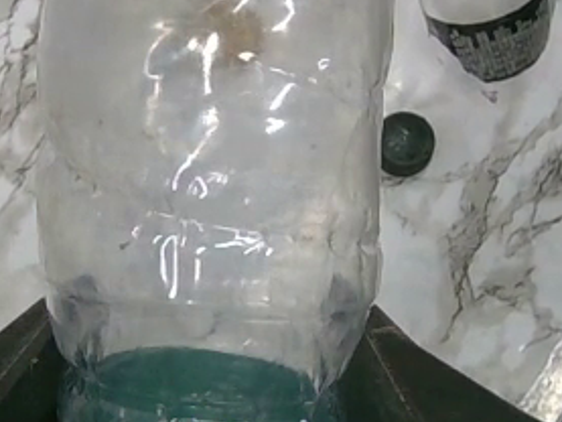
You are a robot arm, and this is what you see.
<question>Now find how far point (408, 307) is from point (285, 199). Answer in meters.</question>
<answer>Straight line: 0.285 m.</answer>
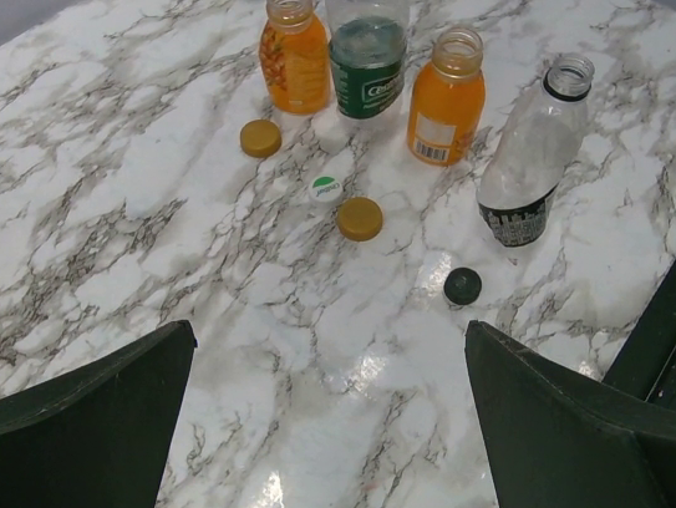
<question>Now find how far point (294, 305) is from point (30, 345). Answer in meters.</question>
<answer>Straight line: 0.214 m.</answer>
